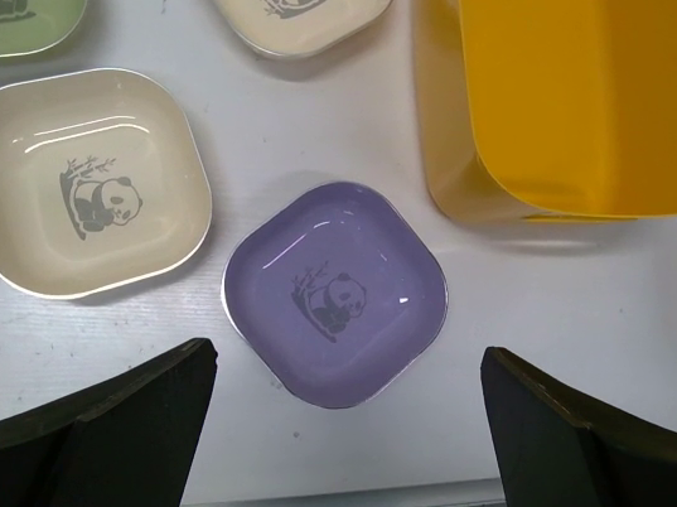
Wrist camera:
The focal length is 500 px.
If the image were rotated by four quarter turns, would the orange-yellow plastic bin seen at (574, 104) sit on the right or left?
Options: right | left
right

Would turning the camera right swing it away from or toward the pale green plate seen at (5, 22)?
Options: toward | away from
away from

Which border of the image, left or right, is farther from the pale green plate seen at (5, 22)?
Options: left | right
right

